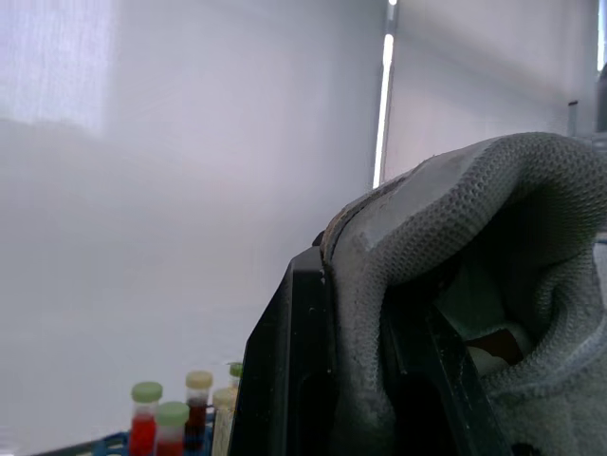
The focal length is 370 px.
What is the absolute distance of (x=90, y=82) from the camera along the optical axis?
64.5cm

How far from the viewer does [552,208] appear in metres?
0.07

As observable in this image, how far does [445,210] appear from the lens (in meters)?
0.06

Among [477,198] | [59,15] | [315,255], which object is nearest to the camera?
[477,198]

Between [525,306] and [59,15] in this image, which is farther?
[59,15]

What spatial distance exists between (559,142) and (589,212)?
0.01 metres

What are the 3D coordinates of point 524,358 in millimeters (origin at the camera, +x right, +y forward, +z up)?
(42, 72, -25)

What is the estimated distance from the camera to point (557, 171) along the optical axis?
0.211ft

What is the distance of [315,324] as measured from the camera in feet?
0.20

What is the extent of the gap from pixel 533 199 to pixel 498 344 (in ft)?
0.10

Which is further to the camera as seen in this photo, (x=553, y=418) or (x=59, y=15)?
(x=59, y=15)

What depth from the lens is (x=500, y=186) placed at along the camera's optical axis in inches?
2.45

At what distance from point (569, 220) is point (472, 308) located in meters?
0.03

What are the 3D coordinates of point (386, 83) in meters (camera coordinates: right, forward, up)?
(0.215, 0.989, 0.389)

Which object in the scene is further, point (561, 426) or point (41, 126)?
point (41, 126)

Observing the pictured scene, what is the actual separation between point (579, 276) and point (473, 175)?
0.03m

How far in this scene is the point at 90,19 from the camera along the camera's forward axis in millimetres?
633

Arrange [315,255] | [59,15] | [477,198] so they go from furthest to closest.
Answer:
[59,15]
[315,255]
[477,198]

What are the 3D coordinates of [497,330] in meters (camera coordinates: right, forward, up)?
(0.043, 0.083, -0.022)

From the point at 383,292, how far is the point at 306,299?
0.044 ft

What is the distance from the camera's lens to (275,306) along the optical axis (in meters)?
0.07

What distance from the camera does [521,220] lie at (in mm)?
74

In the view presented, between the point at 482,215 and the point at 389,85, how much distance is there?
1027 mm
